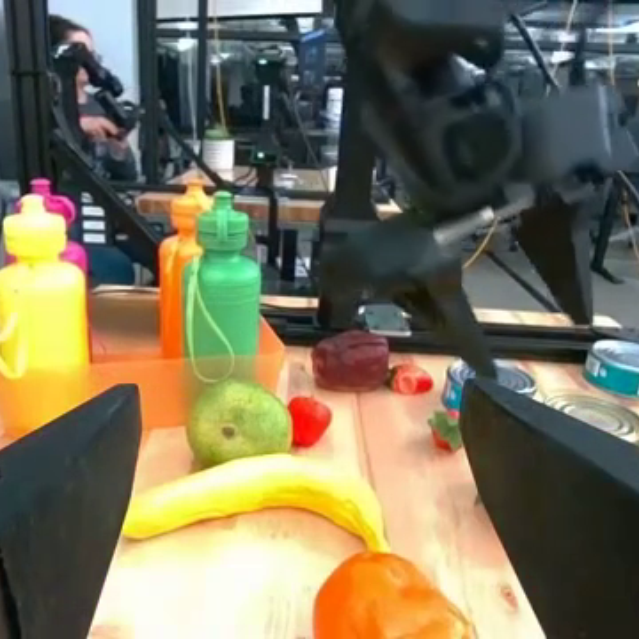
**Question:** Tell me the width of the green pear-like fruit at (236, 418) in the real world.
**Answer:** Approximately 76mm

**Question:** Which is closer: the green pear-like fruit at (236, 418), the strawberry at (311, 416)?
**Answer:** The green pear-like fruit

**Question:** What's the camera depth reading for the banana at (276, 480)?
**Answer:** Approximately 398mm

